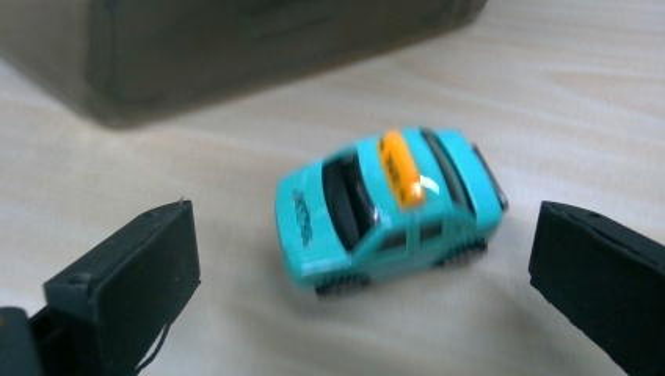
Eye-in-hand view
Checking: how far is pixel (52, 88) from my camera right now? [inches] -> Maybe 6 inches.
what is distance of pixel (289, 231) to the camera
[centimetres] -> 10 centimetres, roughly.
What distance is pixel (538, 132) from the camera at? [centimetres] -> That's 13 centimetres.
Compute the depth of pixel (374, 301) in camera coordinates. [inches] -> It's about 4 inches away.
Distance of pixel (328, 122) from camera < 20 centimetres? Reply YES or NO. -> YES.
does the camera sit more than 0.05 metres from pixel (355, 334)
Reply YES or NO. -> YES.
